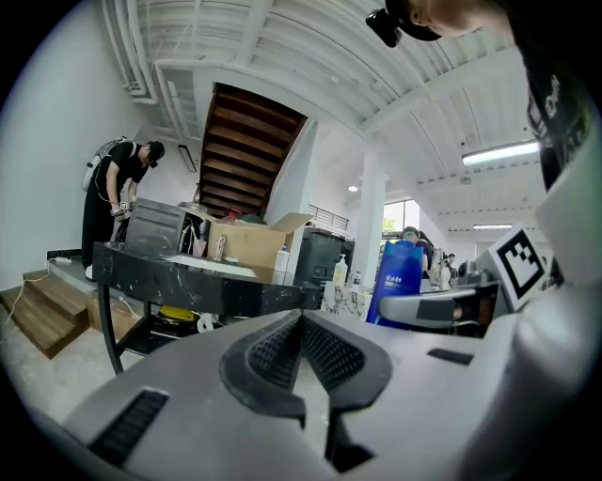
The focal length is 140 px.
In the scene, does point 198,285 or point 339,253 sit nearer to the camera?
point 198,285

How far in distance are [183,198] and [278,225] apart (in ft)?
11.302

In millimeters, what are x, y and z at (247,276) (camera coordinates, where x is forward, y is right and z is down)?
(595, -234, 161)

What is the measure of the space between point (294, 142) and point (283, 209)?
1.257m

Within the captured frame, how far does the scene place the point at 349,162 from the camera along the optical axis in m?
2.571

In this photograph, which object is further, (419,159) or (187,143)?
(187,143)

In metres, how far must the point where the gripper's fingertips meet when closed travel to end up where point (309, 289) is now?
0.556

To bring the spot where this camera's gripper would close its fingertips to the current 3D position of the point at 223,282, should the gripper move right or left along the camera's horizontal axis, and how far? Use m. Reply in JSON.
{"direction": "left", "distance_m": 0.293}

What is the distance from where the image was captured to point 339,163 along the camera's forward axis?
8.959ft

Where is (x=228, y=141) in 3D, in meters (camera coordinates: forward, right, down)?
(1.796, -1.125, -1.536)

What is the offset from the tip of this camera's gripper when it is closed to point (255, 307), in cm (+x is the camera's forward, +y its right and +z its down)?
(41.6, -19.1, 21.8)

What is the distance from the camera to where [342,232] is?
437.5cm

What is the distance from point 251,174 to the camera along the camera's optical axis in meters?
2.321

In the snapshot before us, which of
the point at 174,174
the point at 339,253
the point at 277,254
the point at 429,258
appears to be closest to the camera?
the point at 277,254

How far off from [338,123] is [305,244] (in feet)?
5.334

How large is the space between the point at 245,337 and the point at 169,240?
1338 mm

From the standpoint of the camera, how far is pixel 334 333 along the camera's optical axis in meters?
0.067

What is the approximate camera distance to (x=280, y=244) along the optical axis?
106.0cm

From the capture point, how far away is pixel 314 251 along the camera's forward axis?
1.595 m

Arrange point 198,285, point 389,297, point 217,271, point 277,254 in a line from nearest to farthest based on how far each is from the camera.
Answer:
point 389,297, point 198,285, point 217,271, point 277,254

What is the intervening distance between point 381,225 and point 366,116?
5.152 ft

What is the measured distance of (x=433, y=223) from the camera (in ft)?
10.903

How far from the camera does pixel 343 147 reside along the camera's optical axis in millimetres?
2185

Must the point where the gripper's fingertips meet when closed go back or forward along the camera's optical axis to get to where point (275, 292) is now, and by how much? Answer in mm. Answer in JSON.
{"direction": "forward", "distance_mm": 453}

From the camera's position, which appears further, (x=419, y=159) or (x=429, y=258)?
(x=419, y=159)

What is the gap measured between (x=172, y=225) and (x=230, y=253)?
1.913 ft

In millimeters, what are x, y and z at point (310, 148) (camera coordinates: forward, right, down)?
(1546, 120, -1111)
